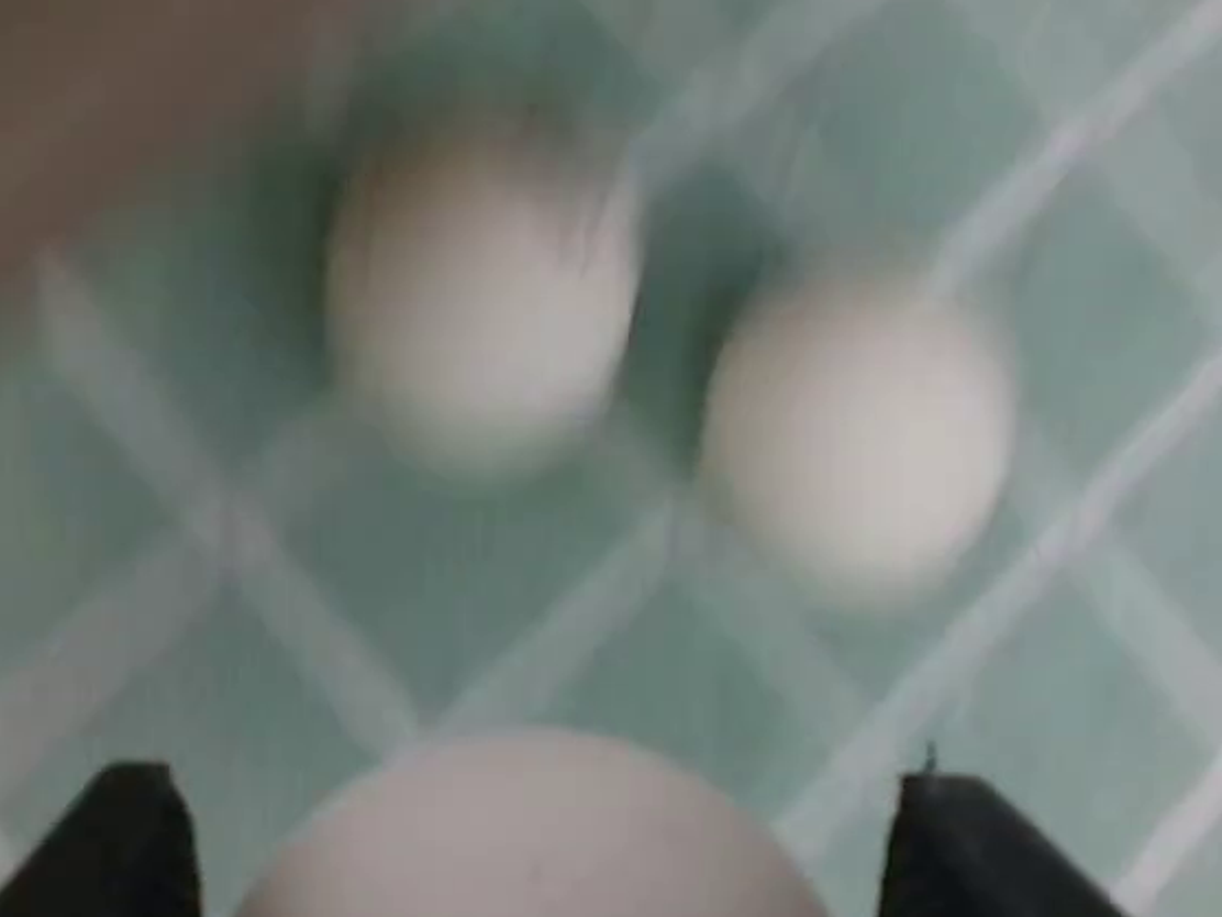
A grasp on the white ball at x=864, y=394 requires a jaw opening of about 4.3 cm.
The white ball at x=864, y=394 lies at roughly 26.5 cm from the camera.
